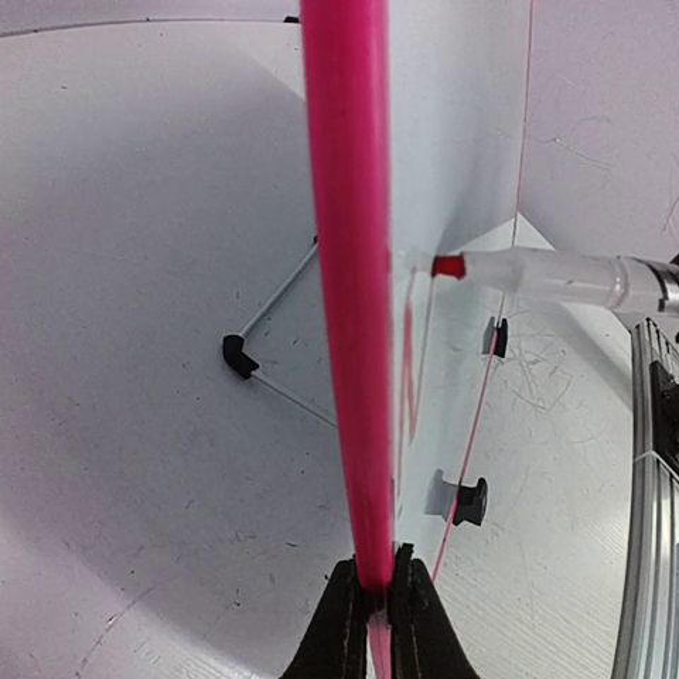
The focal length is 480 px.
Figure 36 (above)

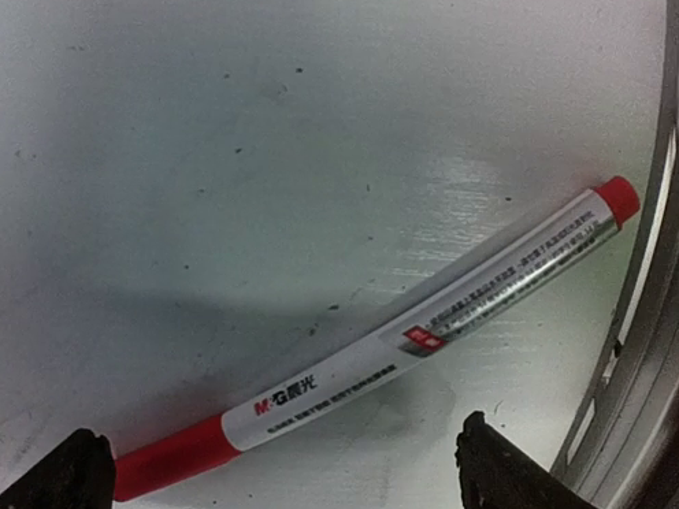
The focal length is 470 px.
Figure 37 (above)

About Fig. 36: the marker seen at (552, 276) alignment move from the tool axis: Right by 0.027 meters, then up by 0.063 meters
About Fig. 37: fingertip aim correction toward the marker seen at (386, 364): Right by 0.021 meters, then up by 0.016 meters
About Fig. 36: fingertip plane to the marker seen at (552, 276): 0.010 meters
